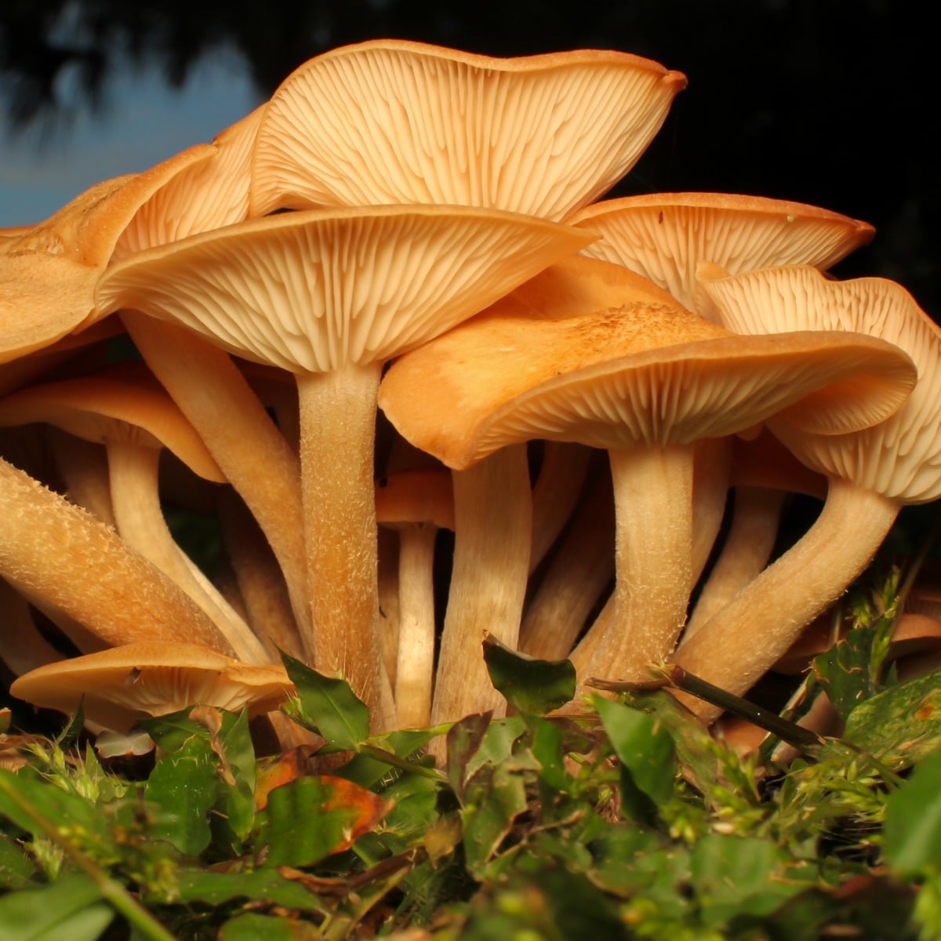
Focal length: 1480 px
Please tell me the depth of the small mushroom near [151, 683] as seen from the camera. Answer: It's roughly 18.5 cm from the lens.
Before I go further, how long is the small mushroom near [151, 683]? Answer: Around 3.5 cm, longest side.
The fibrous mushroom stem near [343, 524]: how wide? Answer: 0.9 cm or so.
Figure out the length of the mushroom cap near [627, 381]. Answer: I'd say 6.3 cm.
What's the overall length of the fibrous mushroom stem near [343, 524]? Answer: 4.6 cm.
